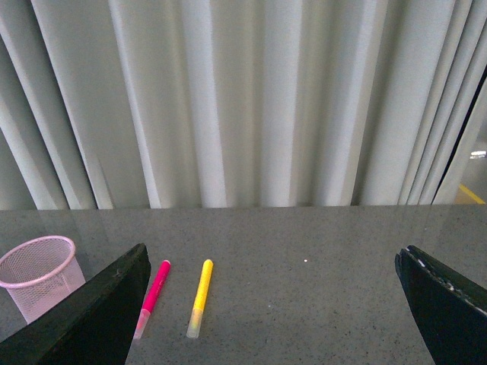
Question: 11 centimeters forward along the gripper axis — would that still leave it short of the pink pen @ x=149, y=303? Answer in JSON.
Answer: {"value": true}

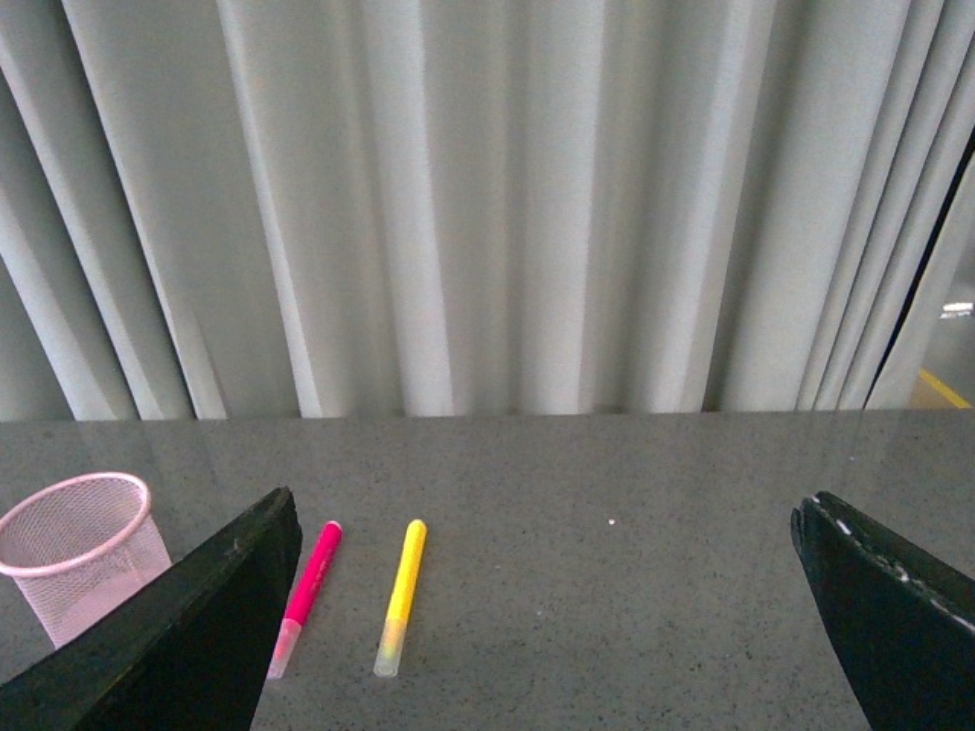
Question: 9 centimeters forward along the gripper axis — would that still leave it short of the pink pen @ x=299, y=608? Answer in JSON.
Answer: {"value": true}

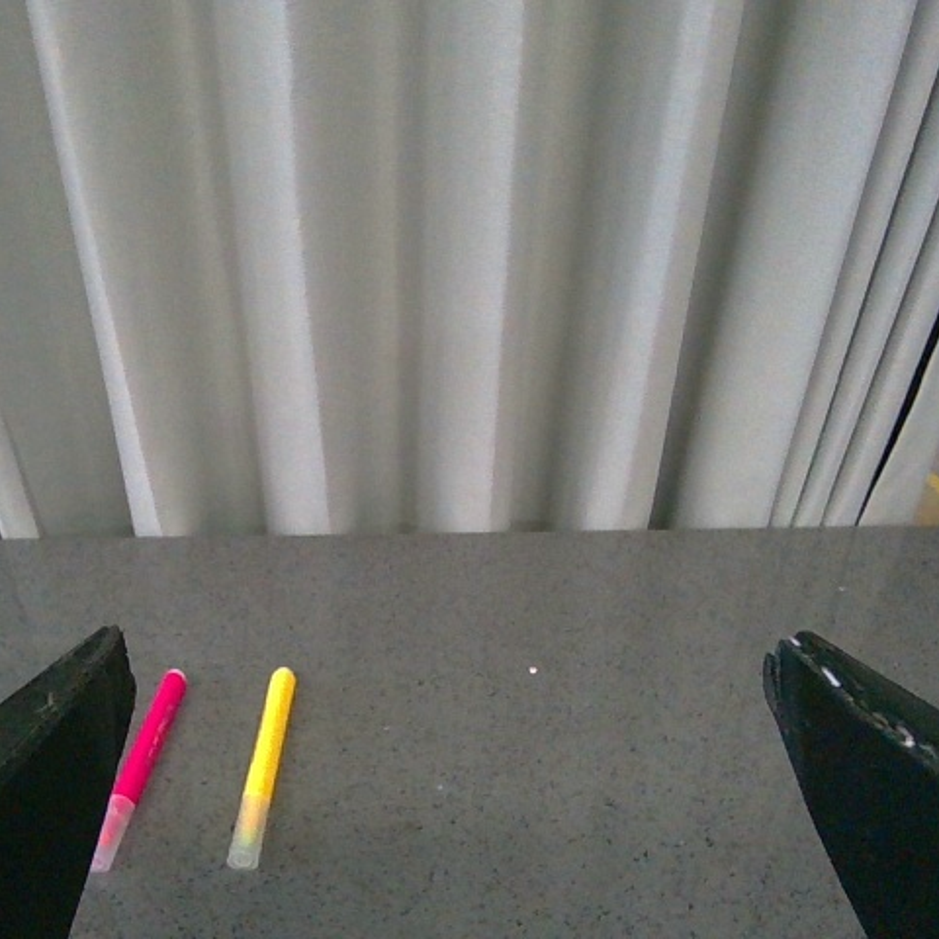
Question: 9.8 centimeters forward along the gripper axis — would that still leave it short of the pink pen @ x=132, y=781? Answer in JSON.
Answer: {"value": true}

